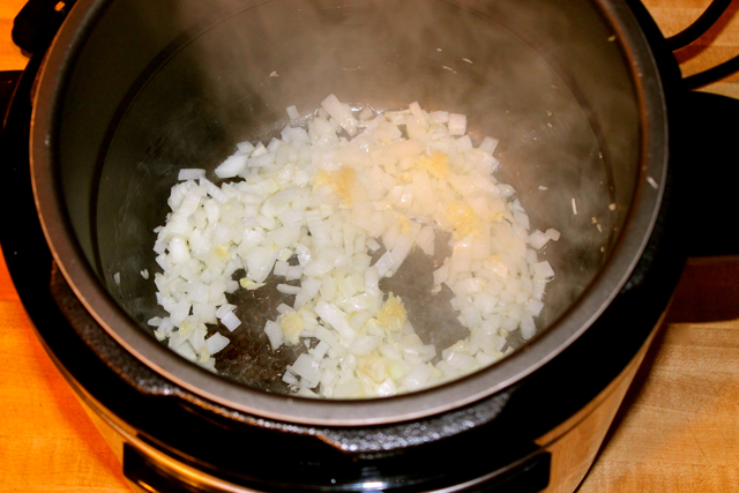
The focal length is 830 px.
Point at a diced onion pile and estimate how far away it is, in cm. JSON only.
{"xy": [340, 244], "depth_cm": 36.1}
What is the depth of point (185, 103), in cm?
34.9
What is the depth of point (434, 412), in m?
0.230
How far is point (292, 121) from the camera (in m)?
0.398
